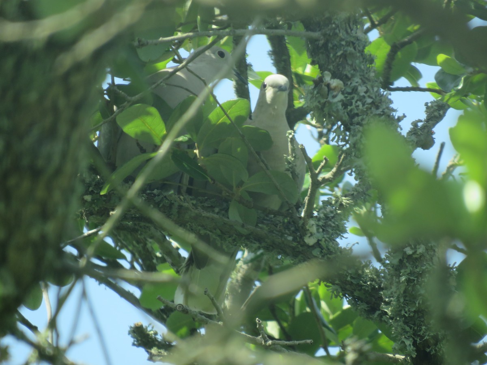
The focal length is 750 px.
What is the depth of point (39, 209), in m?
0.67
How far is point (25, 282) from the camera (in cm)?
67.0
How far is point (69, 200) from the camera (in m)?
0.68
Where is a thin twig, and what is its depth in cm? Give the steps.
Position in the image: (162, 154)
Edges: (85, 261), (242, 39)
Size in the image = √((242 - 85)² + (261 - 39)²) = 272 px
Real size ≈ 26.0 cm
Distance = focal length × real size / size in the image = 750 × 26.0 / 272 = 71.7 cm
